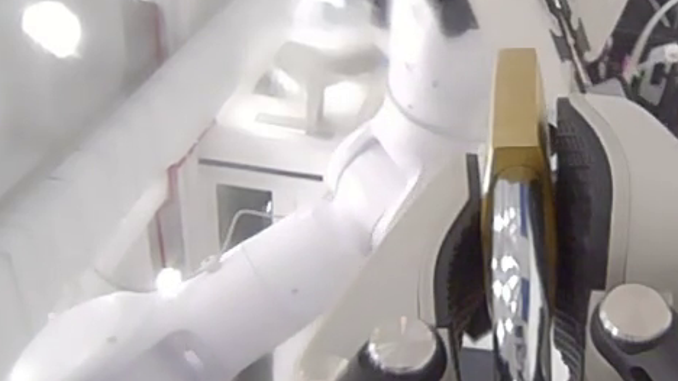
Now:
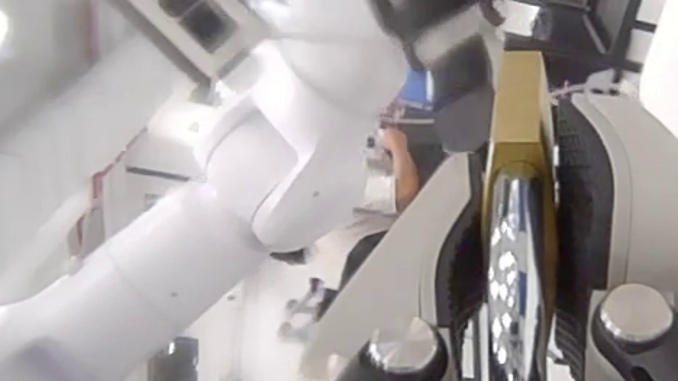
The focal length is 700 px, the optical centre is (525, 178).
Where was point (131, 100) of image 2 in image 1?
[199, 95]
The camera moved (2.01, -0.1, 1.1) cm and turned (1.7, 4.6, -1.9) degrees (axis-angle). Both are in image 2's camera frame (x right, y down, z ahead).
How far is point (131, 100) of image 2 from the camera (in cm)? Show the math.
Same point in image 1: (199, 95)
Lens distortion: small
Without the rotation = (199, 95) rotated by (-1.7, -4.6, 1.9) degrees = (132, 101)
Disparity in x = 132 - 131 = 1 px, too small to triangulate
Estimated depth ≈ 529.1 cm
